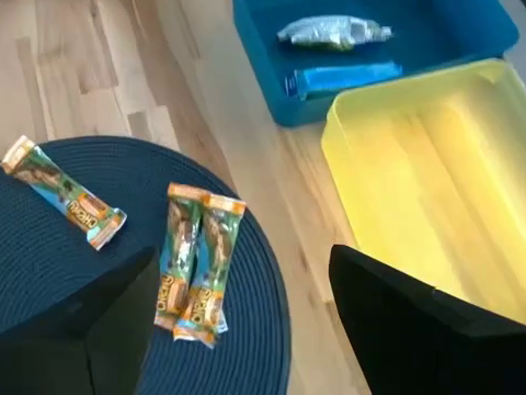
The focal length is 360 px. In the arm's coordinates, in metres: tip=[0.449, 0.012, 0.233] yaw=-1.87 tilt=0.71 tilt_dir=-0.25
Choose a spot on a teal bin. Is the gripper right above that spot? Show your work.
Teal bin: pixel (313, 110)
Spot straight below the gripper: (234, 304)
Gap right in the picture ≈ 0.084 m
Gap up in the picture ≈ 0.186 m
Picture right, in the arm's axes = (cos(yaw), sin(yaw)) = (cos(-1.87), sin(-1.87)) = (-0.295, -0.956)
Picture up, in the arm's axes = (-sin(yaw), cos(yaw)) = (0.956, -0.295)
Move = gap right × picture right + gap up × picture up = 0.084 × (-0.295, -0.956) + 0.186 × (0.956, -0.295) = (0.153, -0.135) m
Goal = tip + move = (0.449, 0.012) + (0.153, -0.135) = (0.602, -0.123) m
Length of the move = √(0.153² + (-0.135)²) = 0.204 m
Lined up (within 0.02 m)? 0.204 ≥ 0.02, so no
